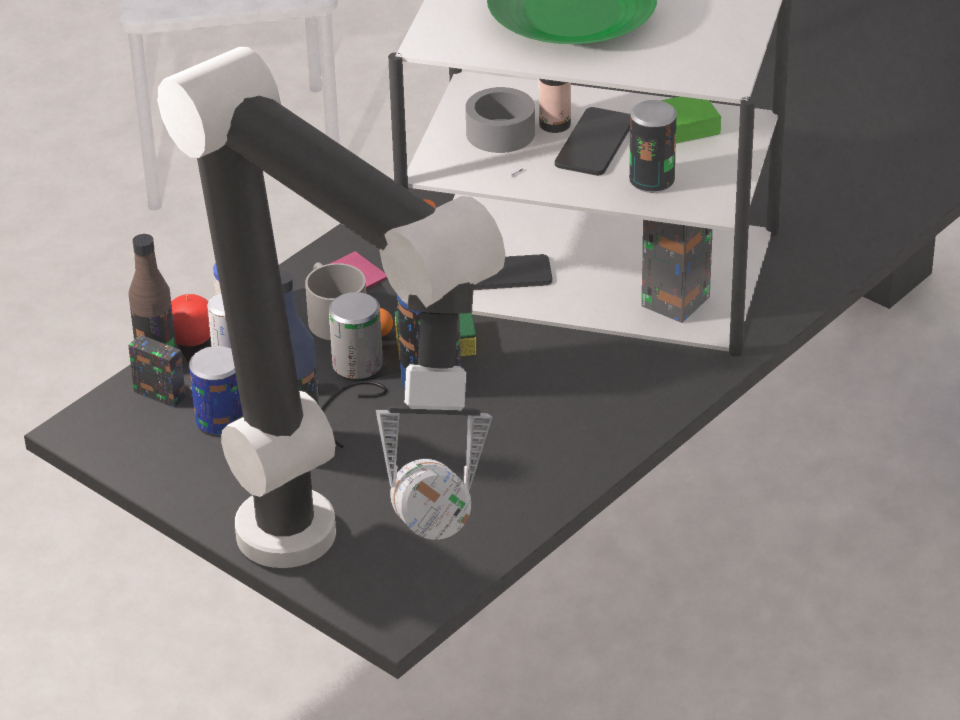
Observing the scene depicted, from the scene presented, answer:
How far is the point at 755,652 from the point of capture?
4771 mm

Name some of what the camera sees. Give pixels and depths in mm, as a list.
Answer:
- phone [594, 141]: 4120 mm

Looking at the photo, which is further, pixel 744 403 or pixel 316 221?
pixel 316 221

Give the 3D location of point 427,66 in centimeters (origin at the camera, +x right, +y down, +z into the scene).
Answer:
(-11.7, -65.4, 621.6)

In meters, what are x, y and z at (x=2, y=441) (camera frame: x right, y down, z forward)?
(-0.898, 0.153, 5.244)

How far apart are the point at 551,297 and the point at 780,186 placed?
397 mm

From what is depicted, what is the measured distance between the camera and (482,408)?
4.012 metres

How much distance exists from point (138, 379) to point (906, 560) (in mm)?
1579

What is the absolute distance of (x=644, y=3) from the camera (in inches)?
157.02

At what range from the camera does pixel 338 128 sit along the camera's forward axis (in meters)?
5.765

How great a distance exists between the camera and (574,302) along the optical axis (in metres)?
4.189

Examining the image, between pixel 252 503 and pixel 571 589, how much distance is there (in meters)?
1.206

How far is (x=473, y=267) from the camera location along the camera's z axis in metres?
3.342

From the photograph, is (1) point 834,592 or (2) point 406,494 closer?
(2) point 406,494

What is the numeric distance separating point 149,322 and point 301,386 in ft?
0.979

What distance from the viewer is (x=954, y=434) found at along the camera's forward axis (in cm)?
520.4

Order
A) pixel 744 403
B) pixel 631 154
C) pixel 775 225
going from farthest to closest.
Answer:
1. pixel 744 403
2. pixel 775 225
3. pixel 631 154

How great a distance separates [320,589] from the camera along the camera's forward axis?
372.6 centimetres
